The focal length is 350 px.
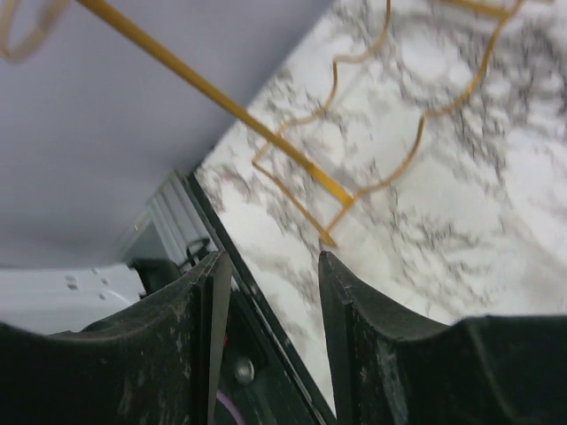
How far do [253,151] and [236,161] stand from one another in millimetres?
37

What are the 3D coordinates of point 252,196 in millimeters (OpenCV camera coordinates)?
(-49, -28, 517)

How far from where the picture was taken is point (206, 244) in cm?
54.2

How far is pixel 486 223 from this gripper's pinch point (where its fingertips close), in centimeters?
26.9

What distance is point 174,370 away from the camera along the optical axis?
0.258 feet

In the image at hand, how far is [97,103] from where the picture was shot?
0.497 metres

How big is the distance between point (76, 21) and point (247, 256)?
1.202 ft

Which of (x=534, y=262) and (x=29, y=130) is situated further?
(x=29, y=130)

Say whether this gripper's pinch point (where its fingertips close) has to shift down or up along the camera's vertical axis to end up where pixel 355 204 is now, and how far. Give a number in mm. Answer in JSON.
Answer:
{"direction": "up", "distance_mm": 32}

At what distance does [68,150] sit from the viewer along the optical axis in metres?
0.522

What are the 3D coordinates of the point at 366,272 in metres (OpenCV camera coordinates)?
(0.089, 0.064, 0.386)

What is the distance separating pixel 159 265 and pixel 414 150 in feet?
1.042

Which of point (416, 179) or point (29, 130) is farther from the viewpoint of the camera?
point (29, 130)

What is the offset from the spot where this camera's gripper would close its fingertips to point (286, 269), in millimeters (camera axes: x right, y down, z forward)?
(6, 51, 299)

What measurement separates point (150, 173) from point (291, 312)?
374 millimetres

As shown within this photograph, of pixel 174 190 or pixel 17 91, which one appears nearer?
pixel 17 91

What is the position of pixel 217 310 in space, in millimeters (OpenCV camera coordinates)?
(-24, 34, 122)

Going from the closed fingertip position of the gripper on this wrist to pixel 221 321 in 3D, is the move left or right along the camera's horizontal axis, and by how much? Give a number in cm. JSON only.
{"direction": "left", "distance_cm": 1.8}

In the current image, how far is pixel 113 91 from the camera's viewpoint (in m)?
0.497

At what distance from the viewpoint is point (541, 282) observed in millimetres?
295

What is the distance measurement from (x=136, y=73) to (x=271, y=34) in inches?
8.64

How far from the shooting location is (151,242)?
0.625 metres

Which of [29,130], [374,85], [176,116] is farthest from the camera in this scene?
[176,116]

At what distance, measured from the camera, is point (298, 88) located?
523mm

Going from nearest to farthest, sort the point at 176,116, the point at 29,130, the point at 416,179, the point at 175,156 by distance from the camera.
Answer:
1. the point at 416,179
2. the point at 29,130
3. the point at 176,116
4. the point at 175,156

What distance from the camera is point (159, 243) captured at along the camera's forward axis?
2.005 ft

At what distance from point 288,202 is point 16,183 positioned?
1.343 feet
